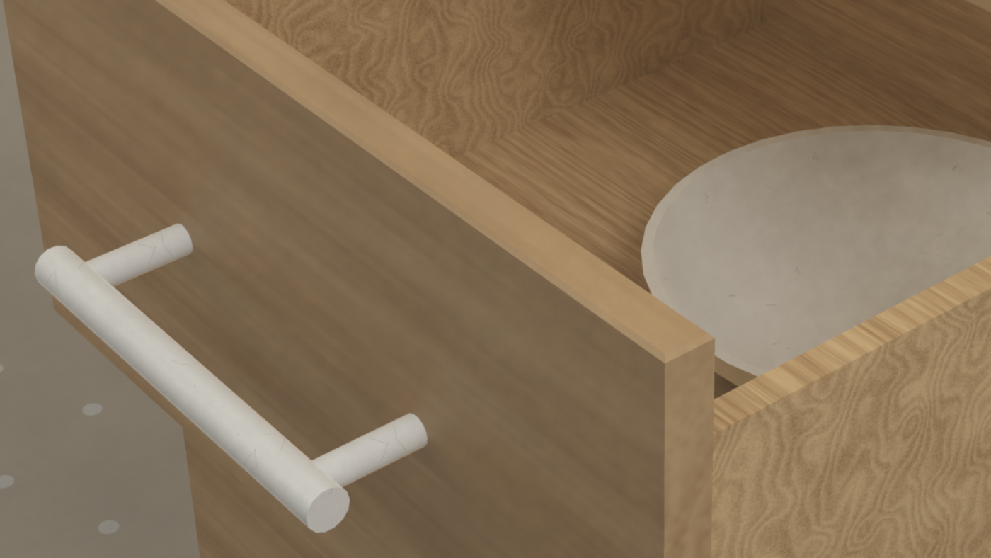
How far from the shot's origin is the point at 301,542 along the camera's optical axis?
28.37 inches

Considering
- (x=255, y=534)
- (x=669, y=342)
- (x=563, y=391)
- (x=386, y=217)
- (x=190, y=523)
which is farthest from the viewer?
(x=190, y=523)

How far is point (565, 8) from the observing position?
30.22 inches

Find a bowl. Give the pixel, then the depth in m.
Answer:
(815, 236), 0.712 m

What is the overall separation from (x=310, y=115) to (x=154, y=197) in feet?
0.317

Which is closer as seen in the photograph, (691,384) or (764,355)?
(691,384)

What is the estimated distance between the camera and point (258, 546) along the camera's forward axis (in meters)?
0.748

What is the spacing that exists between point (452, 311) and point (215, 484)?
0.255 m

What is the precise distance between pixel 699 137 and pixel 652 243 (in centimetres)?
10.5

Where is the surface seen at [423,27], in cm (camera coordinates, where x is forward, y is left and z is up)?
(73.5, 2.1, 7.2)

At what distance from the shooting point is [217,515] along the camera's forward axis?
76.5 centimetres

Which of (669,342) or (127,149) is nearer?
(669,342)

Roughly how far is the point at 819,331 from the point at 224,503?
19.1 centimetres

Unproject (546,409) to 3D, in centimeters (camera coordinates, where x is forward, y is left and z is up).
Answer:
(50.3, -1.0, -2.6)

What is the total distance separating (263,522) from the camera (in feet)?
2.421

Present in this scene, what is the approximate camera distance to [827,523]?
1.706 feet

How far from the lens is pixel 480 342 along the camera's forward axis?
514 mm

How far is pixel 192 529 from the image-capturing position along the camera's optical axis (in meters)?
0.864
